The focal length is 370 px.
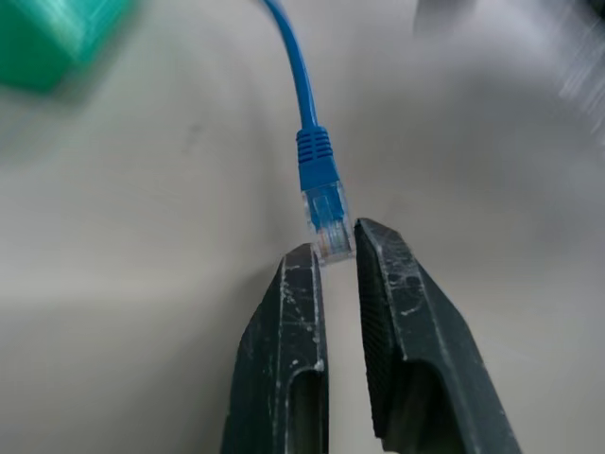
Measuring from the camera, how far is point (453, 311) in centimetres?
6.5

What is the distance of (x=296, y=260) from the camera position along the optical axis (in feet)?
0.263

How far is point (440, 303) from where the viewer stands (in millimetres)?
66

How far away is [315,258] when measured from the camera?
8.2 cm

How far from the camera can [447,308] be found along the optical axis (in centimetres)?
6.6

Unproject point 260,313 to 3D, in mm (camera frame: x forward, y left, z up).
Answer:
(67, 8, -15)

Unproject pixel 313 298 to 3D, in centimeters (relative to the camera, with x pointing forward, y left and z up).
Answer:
(6.9, -0.2, -1.3)

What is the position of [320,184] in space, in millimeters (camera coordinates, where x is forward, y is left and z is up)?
(101, -5, 12)

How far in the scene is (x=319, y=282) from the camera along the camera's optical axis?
0.075 m

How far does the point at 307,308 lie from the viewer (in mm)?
67

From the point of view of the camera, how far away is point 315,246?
0.096 metres

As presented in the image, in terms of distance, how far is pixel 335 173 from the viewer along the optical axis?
102 mm
